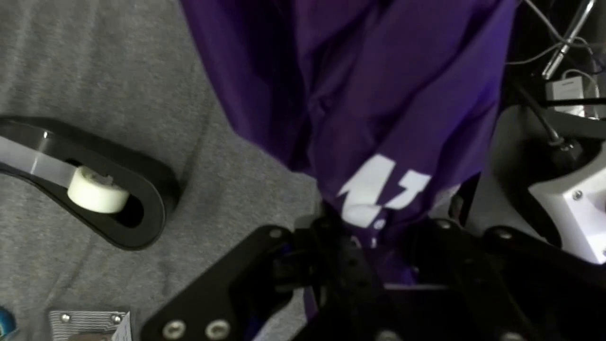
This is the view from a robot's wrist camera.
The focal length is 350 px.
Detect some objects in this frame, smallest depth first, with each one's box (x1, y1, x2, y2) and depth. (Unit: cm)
1. white plastic device: [67, 166, 129, 214], 26.7 cm
2. black tape dispenser: [0, 117, 180, 250], 28.3 cm
3. silver metal rod: [542, 0, 596, 80], 31.1 cm
4. white power adapter: [546, 76, 586, 117], 31.9 cm
5. silver metal plate: [48, 310, 126, 341], 34.5 cm

